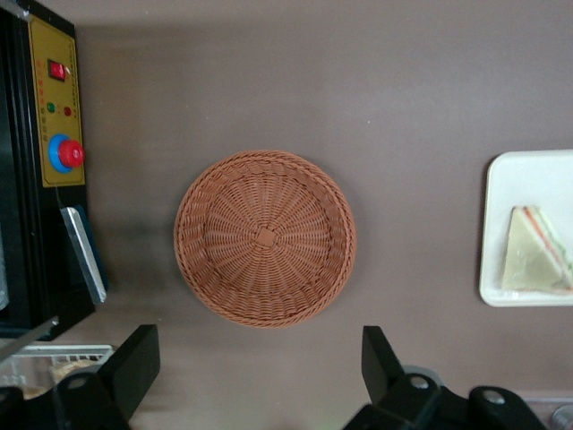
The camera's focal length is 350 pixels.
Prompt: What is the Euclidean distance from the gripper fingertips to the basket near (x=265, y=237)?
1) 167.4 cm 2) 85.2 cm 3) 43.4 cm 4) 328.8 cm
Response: 3

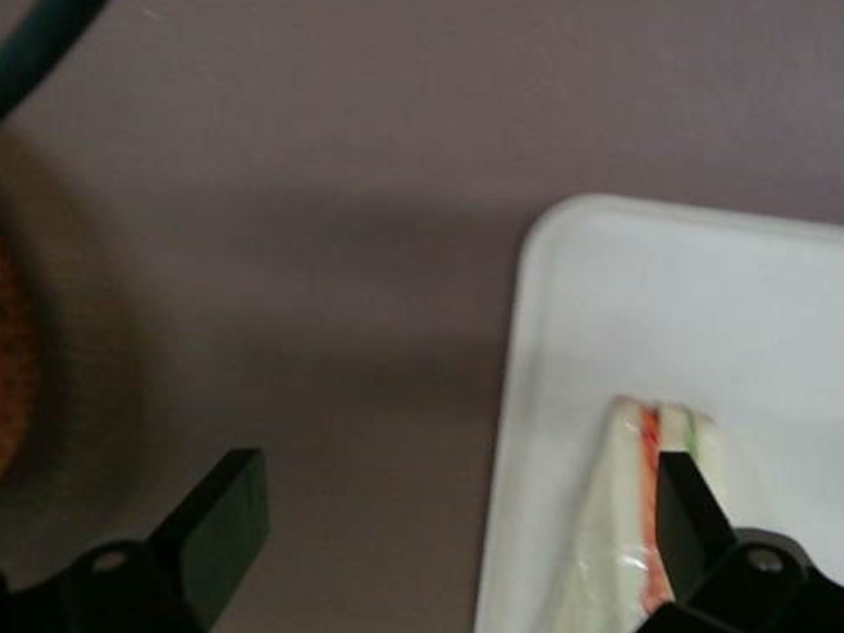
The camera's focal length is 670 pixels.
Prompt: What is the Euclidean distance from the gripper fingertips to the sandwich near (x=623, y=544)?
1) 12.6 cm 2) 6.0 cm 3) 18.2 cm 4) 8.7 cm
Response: 3

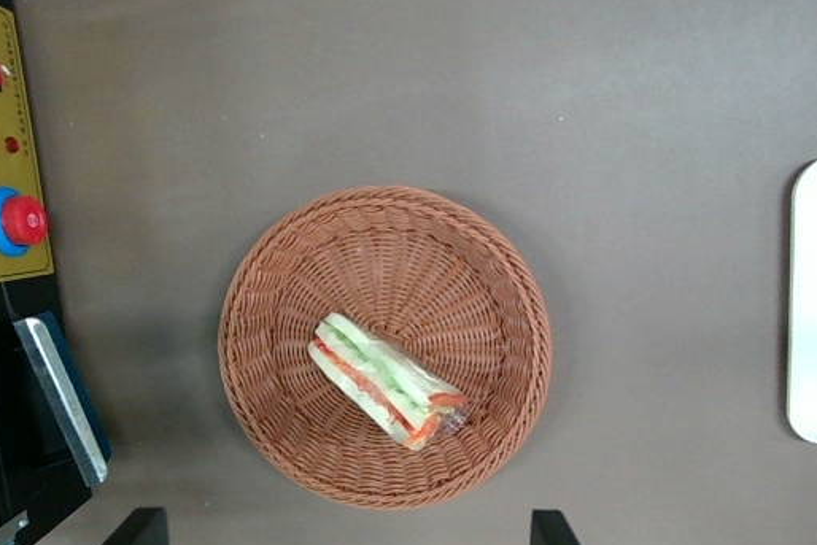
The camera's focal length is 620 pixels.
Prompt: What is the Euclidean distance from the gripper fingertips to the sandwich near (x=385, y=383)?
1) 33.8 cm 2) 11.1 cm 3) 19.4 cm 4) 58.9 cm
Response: 1

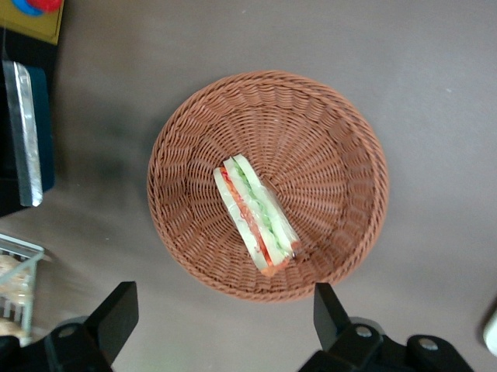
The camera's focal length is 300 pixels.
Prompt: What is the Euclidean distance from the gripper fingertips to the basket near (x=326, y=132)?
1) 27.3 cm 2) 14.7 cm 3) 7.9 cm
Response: 1

